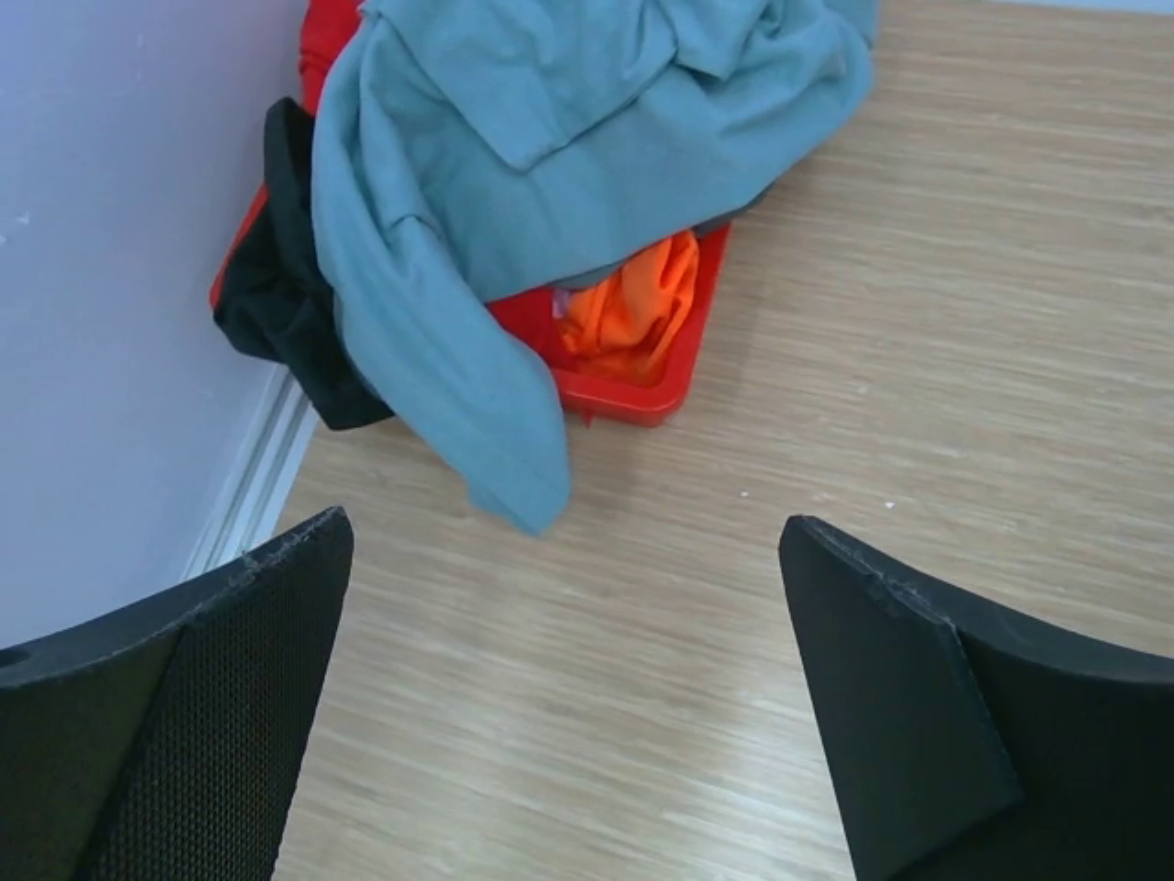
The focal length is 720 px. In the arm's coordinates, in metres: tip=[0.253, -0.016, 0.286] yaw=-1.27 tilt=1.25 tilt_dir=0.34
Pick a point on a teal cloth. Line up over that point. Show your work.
Teal cloth: at (507, 145)
Spot straight below the gripper: (643, 652)
Gap right in the image ≈ -0.049 m
Gap up in the image ≈ 0.224 m
Image right, in the arm's axes = (cos(yaw), sin(yaw)) = (cos(-1.27), sin(-1.27)) = (0.296, -0.955)
Image up, in the arm's axes = (-sin(yaw), cos(yaw)) = (0.955, 0.296)
Move = gap right × image right + gap up × image up = -0.049 × (0.296, -0.955) + 0.224 × (0.955, 0.296) = (0.199, 0.113) m
Target = tip + move = (0.253, -0.016) + (0.199, 0.113) = (0.452, 0.097) m
Distance to move = √(0.199² + 0.113²) = 0.229 m
Lined up to begin with (within 0.02 m)? 0.229 ≥ 0.02, so no
